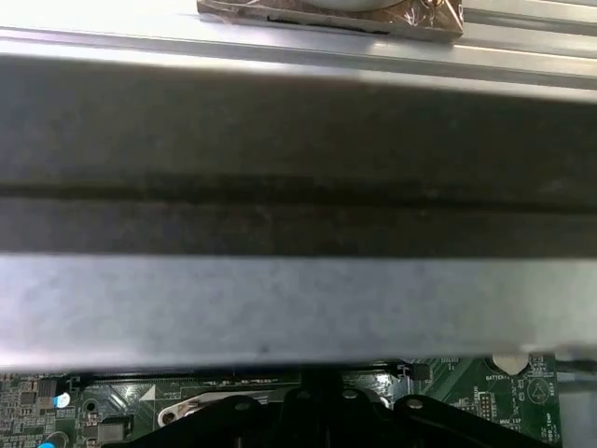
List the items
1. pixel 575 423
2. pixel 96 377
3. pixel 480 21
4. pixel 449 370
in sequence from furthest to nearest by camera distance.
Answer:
pixel 480 21, pixel 575 423, pixel 449 370, pixel 96 377

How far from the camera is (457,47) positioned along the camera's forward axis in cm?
23.1

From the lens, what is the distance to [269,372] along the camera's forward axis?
165 millimetres

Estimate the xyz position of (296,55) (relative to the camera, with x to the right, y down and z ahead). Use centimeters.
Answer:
(0.0, -10.0, 21.4)

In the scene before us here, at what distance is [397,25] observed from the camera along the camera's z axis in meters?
0.216

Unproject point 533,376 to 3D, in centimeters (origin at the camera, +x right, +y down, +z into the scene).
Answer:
(12.0, 7.5, 18.6)

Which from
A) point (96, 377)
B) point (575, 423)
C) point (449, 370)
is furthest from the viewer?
point (575, 423)

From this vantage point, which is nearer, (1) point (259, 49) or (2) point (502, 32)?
(1) point (259, 49)

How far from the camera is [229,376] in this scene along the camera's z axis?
157mm

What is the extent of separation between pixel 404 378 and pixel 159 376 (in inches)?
4.22

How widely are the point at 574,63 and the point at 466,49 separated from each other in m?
0.077

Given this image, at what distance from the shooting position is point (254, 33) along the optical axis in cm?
21.1

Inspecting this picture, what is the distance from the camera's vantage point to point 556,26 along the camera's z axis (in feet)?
0.802

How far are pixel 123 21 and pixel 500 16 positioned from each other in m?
0.232

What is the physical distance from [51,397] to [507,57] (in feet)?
1.012

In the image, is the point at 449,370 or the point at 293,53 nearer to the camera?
the point at 449,370

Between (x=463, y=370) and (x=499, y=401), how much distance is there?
0.081 ft

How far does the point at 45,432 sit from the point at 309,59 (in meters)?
0.224

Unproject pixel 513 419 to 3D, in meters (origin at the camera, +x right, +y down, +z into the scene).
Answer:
(0.108, 0.095, 0.181)

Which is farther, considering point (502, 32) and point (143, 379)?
point (502, 32)

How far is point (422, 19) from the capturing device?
21.8cm

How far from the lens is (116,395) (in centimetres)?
15.6

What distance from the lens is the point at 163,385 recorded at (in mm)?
159
